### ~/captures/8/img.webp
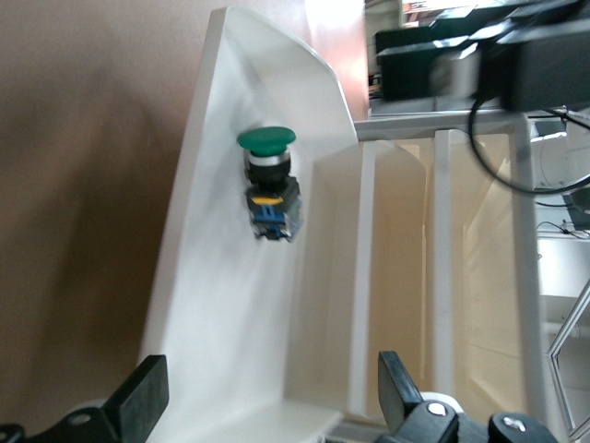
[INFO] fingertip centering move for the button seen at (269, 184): left by 10 millimetres, up by 83 millimetres
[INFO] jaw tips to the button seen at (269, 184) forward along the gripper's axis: 102 millimetres
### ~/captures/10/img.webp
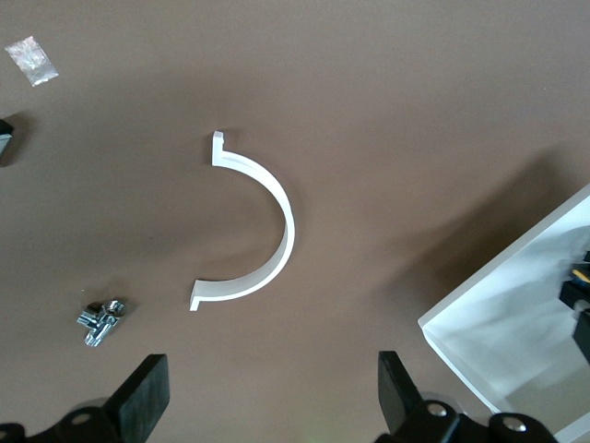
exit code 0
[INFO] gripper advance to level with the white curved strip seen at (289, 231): 201 millimetres
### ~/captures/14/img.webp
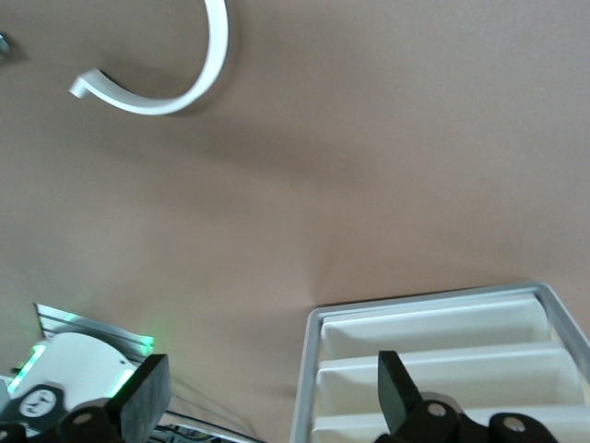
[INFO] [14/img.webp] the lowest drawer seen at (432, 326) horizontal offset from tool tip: right by 174 millimetres
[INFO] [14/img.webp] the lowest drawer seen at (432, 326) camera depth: 434 millimetres
